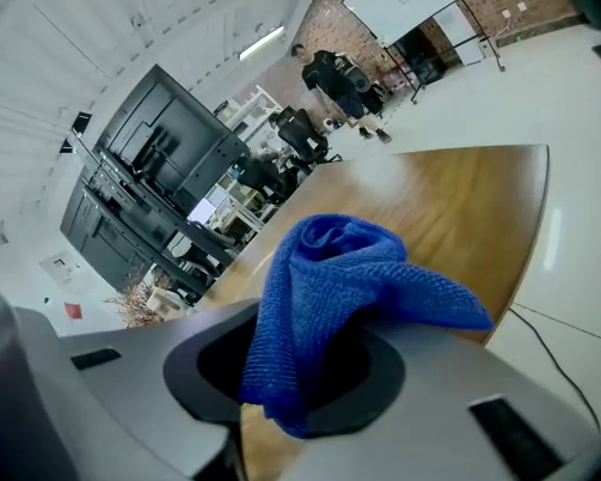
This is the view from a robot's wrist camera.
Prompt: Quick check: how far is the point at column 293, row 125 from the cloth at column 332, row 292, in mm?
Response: About 2442 mm

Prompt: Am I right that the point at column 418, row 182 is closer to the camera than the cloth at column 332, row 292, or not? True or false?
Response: False

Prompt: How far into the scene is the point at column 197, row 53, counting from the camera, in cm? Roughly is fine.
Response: About 162 cm

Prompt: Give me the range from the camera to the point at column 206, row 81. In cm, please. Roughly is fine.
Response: About 246 cm

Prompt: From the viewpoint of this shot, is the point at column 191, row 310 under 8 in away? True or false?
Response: False

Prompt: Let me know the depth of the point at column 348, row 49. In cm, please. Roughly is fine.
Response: About 219 cm

